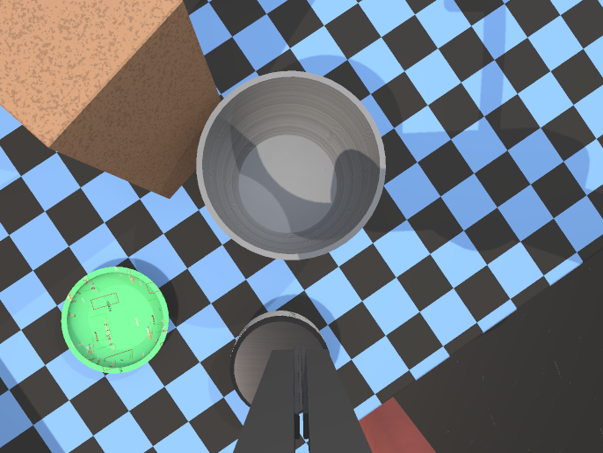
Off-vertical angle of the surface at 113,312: 90 degrees
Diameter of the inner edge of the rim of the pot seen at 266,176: 124 millimeters
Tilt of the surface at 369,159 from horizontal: 86 degrees
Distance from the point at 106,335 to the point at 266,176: 203 millimeters
